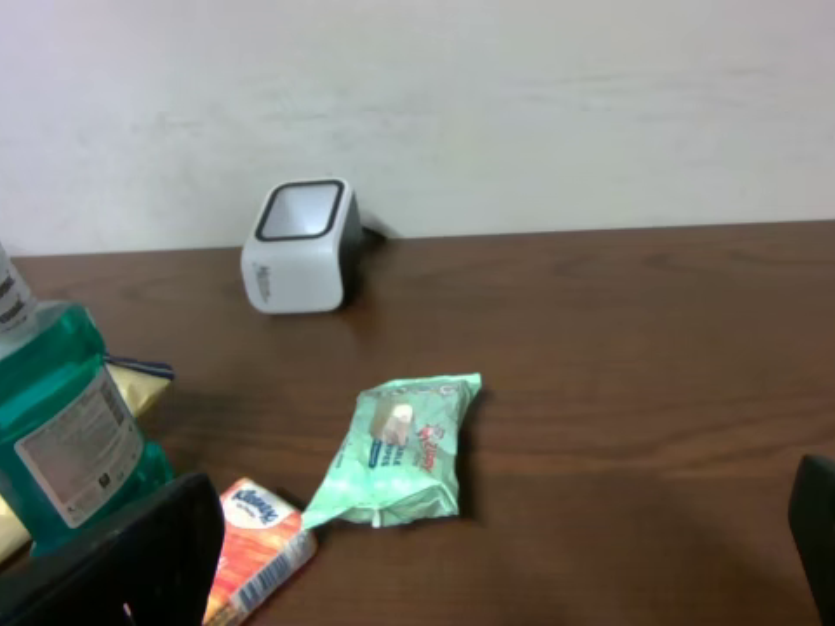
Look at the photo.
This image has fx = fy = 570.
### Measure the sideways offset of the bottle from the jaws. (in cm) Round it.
20 to the left

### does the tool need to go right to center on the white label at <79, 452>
no

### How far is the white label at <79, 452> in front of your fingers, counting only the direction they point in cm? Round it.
14

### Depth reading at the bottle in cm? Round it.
24

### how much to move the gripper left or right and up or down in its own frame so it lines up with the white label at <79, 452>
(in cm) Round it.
20 to the left, 10 down

